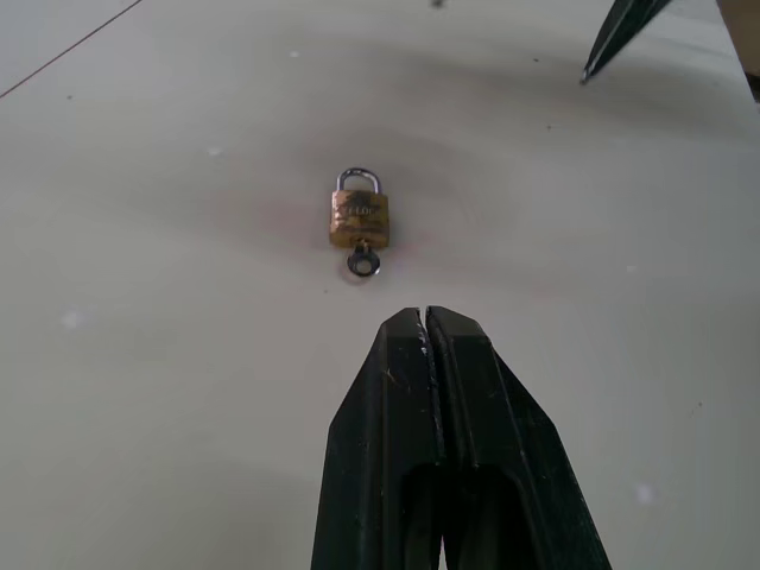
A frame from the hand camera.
* **grip width for the brass padlock at (x=360, y=226):** 22 mm.
* **depth of the brass padlock at (x=360, y=226):** 176 mm.
